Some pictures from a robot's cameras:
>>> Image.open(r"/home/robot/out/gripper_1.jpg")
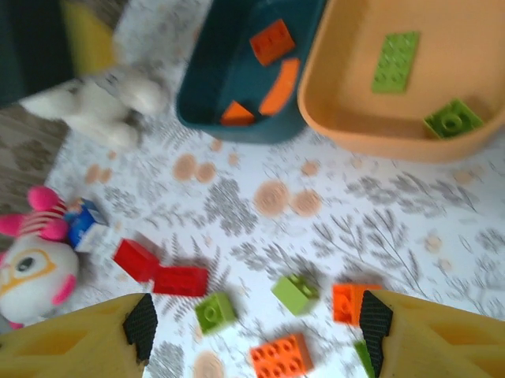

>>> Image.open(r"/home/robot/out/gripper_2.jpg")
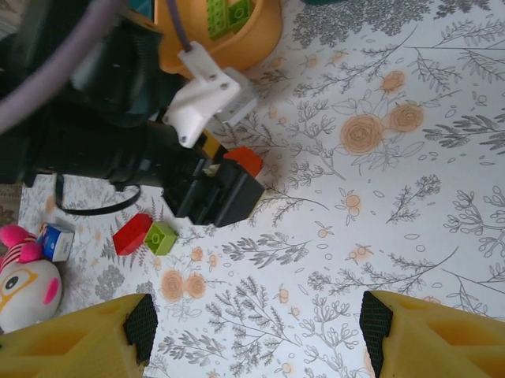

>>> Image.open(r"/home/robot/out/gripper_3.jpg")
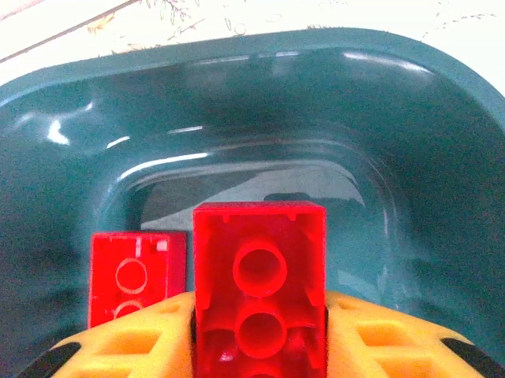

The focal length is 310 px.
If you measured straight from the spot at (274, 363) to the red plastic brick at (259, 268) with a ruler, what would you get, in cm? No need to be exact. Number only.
2

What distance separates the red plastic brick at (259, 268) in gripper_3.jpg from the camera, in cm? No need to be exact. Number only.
7

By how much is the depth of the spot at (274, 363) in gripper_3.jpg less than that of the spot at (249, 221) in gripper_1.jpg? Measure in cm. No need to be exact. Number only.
27

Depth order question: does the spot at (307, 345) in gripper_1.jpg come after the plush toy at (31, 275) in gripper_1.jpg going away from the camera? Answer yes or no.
no

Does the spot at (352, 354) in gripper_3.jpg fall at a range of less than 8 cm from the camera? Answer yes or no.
yes

